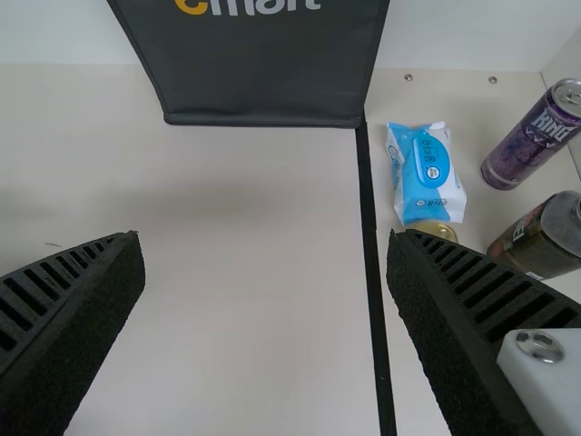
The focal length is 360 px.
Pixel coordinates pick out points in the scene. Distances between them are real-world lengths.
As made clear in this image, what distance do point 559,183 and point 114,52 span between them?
0.711 m

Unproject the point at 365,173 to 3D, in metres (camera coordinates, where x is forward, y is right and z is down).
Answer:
(0.512, 0.106, -0.064)

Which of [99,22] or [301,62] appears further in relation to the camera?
[99,22]

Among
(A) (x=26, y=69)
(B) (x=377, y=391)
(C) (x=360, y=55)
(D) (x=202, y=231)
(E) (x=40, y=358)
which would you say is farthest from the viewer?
(A) (x=26, y=69)

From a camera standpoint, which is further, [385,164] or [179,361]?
[385,164]

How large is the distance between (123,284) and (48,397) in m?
0.036

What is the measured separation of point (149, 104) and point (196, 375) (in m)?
0.407

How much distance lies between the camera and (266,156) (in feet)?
1.703

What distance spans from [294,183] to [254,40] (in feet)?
0.617

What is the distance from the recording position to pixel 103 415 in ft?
1.238

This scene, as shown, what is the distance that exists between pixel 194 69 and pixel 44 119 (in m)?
0.274

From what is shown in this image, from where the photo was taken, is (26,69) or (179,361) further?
(26,69)

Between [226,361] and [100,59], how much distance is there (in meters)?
0.521

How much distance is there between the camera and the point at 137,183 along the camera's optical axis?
0.498 m

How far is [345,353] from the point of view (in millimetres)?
408

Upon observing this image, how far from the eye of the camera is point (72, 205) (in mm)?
482

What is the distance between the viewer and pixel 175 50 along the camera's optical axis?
0.424m

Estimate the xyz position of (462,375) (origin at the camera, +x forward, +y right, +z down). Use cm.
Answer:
(6.8, 3.3, 3.1)

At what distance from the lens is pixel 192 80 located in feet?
1.539

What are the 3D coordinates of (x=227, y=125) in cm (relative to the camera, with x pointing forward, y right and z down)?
(54.0, -9.7, -13.9)

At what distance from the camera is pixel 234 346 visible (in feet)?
1.344

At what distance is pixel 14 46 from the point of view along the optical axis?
1.841 feet

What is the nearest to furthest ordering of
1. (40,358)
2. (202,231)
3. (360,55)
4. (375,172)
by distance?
(40,358)
(360,55)
(202,231)
(375,172)
